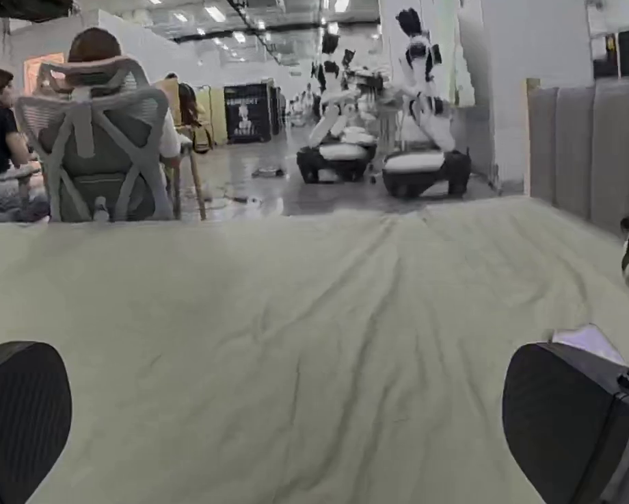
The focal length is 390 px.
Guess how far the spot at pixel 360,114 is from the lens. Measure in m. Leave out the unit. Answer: 3.96
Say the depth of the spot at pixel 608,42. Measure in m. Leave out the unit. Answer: 3.17
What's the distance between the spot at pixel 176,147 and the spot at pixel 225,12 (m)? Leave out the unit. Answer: 7.40
